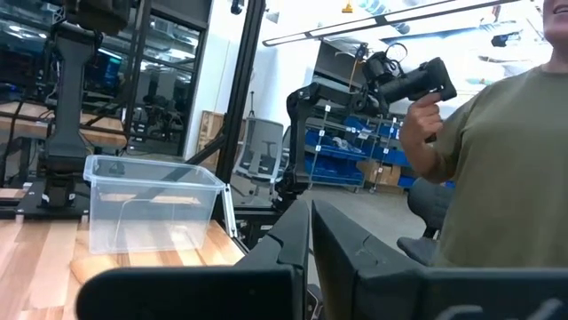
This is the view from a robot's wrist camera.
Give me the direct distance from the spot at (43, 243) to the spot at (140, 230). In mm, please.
About 167 millimeters.

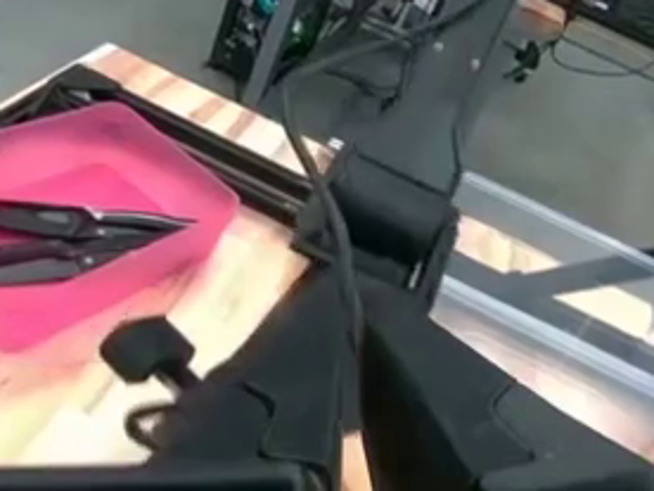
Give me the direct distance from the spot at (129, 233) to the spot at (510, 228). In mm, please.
About 355 millimeters.

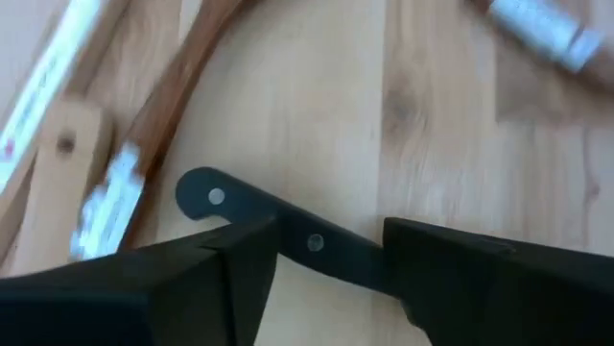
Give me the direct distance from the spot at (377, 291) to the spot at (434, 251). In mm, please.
About 41 millimeters.

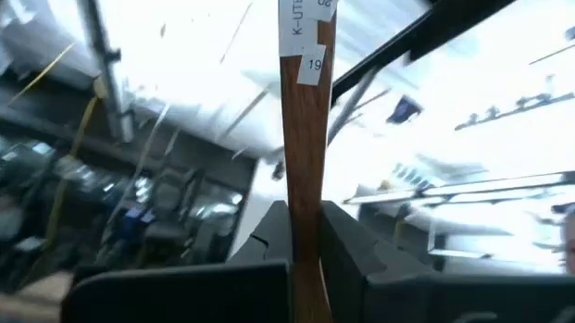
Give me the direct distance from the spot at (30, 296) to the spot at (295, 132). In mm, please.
About 2351 millimeters.

